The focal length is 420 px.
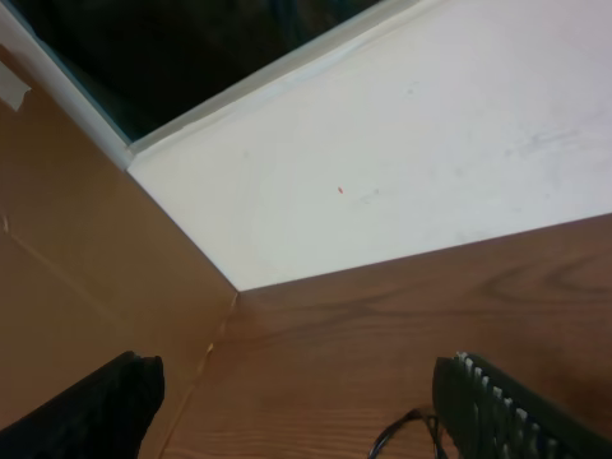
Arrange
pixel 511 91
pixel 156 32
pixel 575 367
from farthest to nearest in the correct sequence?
1. pixel 156 32
2. pixel 511 91
3. pixel 575 367

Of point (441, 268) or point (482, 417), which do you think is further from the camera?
point (441, 268)

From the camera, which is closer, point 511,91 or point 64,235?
point 511,91

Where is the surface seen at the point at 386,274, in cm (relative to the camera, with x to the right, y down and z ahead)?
(13.9, 7.8, 71.6)

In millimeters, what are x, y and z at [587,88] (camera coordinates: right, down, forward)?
(323, -162, 476)

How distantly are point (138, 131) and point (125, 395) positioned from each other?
0.755 meters

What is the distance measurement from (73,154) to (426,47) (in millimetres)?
566

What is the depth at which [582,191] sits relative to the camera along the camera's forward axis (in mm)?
561

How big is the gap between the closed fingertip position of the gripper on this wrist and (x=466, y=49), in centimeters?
49.3

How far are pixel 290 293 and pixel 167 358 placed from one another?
0.255 metres

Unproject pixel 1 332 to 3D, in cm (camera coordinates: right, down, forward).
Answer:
(-40.2, 13.6, 53.5)

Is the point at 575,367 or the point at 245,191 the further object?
the point at 245,191

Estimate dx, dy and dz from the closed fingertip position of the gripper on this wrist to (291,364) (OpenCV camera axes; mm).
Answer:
(-22, 187, 584)

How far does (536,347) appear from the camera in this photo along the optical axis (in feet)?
1.604

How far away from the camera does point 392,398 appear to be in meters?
0.538

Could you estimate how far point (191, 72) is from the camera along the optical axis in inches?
25.49

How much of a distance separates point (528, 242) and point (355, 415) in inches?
13.75

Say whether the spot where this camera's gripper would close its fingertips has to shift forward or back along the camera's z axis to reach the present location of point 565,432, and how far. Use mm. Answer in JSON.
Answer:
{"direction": "back", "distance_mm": 36}

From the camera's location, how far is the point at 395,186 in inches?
24.97

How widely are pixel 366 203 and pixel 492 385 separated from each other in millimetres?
601

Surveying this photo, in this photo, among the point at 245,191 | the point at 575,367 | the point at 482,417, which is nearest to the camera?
the point at 482,417

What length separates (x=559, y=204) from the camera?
1.908ft

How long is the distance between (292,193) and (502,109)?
334mm

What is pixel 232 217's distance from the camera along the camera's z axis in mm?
771

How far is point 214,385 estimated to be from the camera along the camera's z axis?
738 mm

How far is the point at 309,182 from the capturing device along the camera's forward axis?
0.671 meters

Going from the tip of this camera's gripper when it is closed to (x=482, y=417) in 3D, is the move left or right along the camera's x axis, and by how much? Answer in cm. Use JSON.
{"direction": "right", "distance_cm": 3.6}
